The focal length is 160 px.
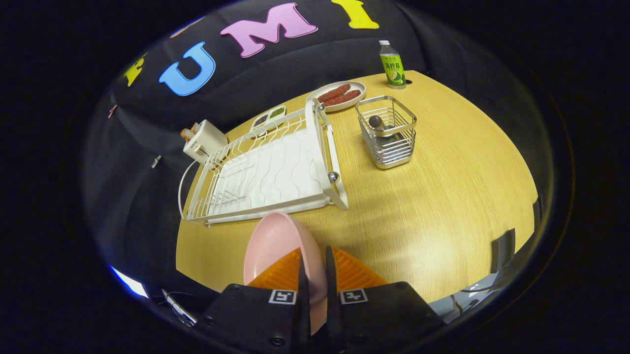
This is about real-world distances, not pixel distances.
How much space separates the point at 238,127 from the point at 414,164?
74.8 centimetres

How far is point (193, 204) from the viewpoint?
0.333 m

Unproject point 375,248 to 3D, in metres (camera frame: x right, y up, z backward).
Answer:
(0.077, -0.102, -0.197)

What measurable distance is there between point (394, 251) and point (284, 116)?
0.379 m

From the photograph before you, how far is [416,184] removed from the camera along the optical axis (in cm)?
22.1

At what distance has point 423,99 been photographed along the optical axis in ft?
1.052

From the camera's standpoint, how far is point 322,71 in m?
0.537

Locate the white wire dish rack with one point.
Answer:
(260, 172)

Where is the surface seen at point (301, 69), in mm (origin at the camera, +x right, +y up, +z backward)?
(-77, 559, -513)

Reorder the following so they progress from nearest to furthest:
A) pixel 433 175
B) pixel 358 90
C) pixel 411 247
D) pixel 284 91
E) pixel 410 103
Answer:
pixel 411 247 → pixel 433 175 → pixel 410 103 → pixel 358 90 → pixel 284 91

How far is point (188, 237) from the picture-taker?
41.6 centimetres

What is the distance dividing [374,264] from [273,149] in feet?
1.263

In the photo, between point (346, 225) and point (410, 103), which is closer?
point (346, 225)

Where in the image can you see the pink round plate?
(276, 246)

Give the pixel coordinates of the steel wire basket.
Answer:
(389, 133)

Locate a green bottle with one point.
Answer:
(392, 65)

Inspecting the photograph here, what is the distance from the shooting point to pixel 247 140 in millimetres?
536

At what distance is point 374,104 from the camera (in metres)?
0.377

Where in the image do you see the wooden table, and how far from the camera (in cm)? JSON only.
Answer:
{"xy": [443, 196], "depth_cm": 18.8}

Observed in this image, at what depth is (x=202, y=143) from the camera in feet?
1.407

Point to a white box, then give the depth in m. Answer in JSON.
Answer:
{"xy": [203, 139], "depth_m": 0.428}

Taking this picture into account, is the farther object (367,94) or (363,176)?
(367,94)

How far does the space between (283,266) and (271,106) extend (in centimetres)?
76.0
